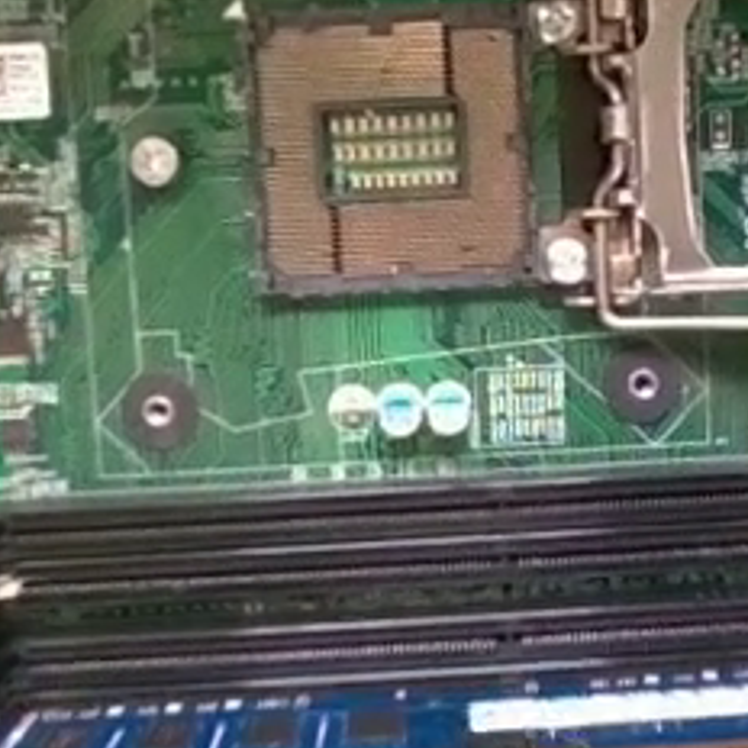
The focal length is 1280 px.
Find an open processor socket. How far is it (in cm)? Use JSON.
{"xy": [388, 146], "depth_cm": 19.4}
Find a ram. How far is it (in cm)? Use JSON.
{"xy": [214, 733], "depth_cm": 18.9}
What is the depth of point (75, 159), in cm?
19.4
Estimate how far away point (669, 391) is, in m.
0.199
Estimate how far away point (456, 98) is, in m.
0.193
